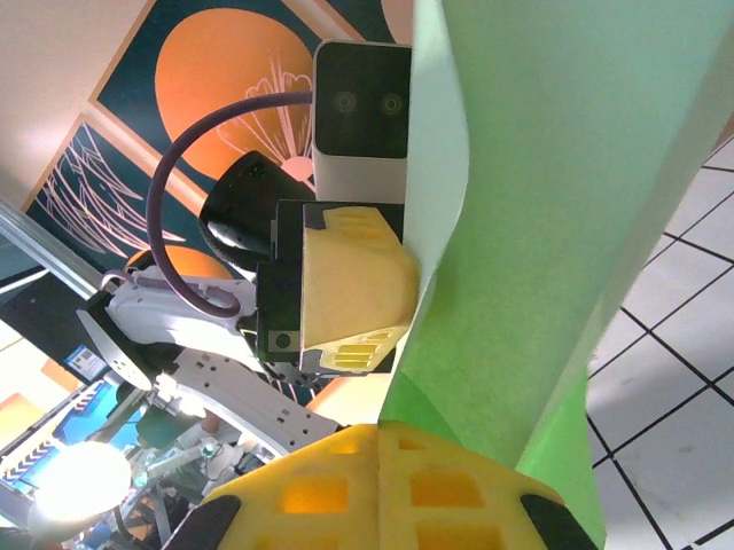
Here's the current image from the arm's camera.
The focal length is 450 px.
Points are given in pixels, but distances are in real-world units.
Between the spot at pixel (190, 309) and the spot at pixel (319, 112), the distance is 9.6 in.
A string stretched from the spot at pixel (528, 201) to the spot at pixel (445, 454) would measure 2.1 in.
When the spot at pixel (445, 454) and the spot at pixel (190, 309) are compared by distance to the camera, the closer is the spot at pixel (445, 454).
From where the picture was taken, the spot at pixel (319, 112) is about 7.0 in away.
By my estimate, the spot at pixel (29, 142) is 29.1 in from the camera.
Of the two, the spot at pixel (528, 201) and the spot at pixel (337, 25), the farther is the spot at pixel (337, 25).
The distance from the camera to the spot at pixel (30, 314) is 34.7 in.
